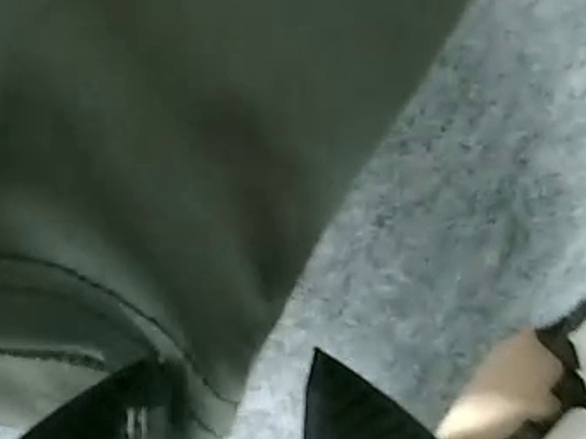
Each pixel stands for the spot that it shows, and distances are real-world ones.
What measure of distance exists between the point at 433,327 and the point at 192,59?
8.4 centimetres

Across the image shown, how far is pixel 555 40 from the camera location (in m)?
0.142

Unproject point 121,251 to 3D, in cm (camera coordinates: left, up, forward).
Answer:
(2.6, -0.5, 11.6)

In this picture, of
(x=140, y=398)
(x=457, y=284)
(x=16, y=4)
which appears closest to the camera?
(x=16, y=4)

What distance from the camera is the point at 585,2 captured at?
14.0 centimetres

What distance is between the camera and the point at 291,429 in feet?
0.539

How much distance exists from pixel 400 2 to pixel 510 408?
0.120m

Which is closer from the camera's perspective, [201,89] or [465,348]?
[201,89]

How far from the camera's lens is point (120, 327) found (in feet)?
0.403

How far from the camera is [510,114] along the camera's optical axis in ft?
0.479

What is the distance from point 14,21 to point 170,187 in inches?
1.24

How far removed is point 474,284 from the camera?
0.537ft

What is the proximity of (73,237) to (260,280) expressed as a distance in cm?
3.3

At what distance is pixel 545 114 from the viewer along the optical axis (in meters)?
0.149

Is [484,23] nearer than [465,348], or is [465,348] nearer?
[484,23]

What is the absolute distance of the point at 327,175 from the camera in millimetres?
127

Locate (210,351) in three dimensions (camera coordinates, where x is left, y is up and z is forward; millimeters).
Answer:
(14, -22, 131)

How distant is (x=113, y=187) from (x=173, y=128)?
12 millimetres

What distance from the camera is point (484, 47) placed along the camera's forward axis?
5.37 inches

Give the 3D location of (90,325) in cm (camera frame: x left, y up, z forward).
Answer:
(3.2, -1.7, 12.0)

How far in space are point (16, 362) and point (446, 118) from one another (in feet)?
0.273

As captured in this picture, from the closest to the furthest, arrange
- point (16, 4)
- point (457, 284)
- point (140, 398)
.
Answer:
1. point (16, 4)
2. point (140, 398)
3. point (457, 284)

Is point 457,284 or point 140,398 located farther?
point 457,284
